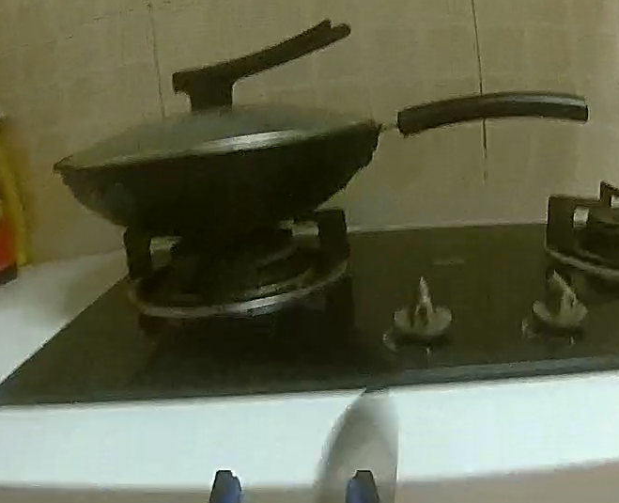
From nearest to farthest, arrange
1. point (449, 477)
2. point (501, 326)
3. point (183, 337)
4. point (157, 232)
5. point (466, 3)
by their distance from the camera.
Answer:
point (449, 477) < point (501, 326) < point (183, 337) < point (157, 232) < point (466, 3)

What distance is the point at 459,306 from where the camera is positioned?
1.455 ft

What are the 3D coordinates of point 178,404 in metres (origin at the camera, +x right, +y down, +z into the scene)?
(-0.081, 0.093, 0.342)

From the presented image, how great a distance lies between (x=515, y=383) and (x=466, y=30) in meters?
0.59

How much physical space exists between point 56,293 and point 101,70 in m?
0.36

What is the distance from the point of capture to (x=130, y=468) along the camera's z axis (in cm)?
27.5

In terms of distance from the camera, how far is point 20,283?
734 mm

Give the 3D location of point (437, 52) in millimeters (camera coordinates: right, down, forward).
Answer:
(177, -285, 768)

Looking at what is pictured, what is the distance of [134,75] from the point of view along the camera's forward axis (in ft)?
2.62

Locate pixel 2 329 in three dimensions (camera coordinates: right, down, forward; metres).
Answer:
(-0.323, 0.071, 0.542)

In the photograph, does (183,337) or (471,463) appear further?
(183,337)

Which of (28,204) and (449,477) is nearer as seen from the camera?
(449,477)

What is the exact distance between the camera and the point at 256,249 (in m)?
0.54

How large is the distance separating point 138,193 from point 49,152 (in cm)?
47.8

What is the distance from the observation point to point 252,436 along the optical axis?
0.30 metres

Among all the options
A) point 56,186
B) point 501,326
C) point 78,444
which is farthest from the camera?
point 56,186

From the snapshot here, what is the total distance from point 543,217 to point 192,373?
2.048ft

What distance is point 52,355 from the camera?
432mm

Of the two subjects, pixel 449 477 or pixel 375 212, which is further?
pixel 375 212

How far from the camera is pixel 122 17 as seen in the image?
778 mm

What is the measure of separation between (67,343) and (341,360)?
0.24 meters

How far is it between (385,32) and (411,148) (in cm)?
17.0

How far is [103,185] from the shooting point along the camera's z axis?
454mm
